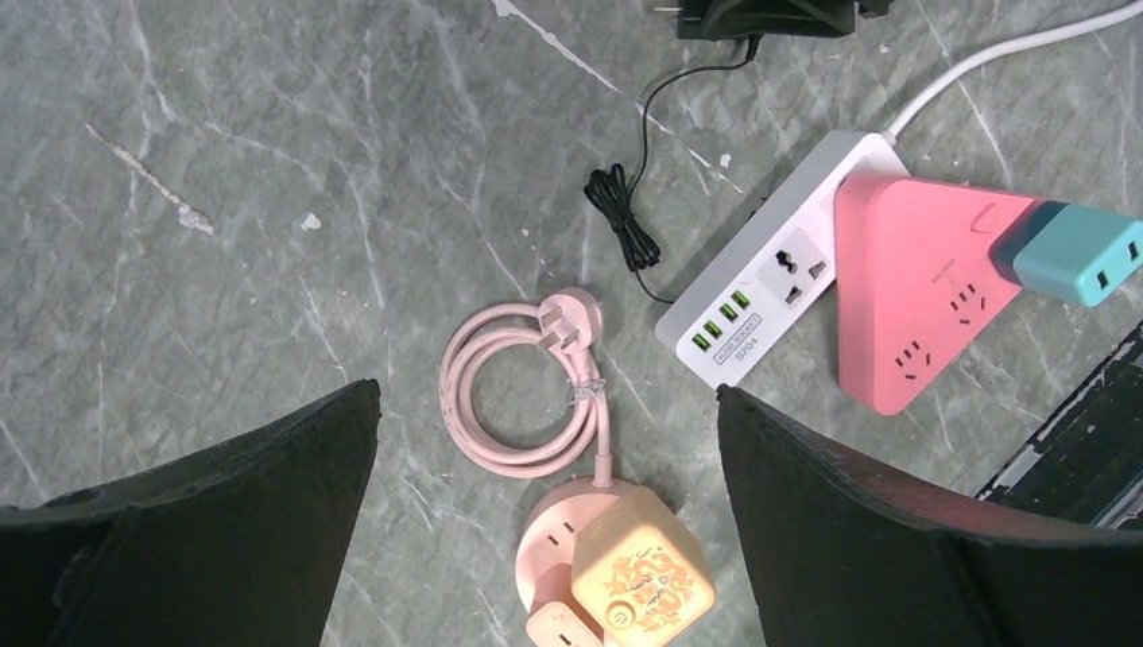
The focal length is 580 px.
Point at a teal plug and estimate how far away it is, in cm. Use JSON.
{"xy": [1081, 256], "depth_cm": 26.8}
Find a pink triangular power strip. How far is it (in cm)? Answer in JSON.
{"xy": [922, 289], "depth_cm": 30.4}
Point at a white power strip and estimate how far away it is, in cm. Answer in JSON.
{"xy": [771, 270], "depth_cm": 31.5}
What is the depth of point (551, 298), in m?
0.332
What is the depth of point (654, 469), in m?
0.371
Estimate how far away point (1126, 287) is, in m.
0.345
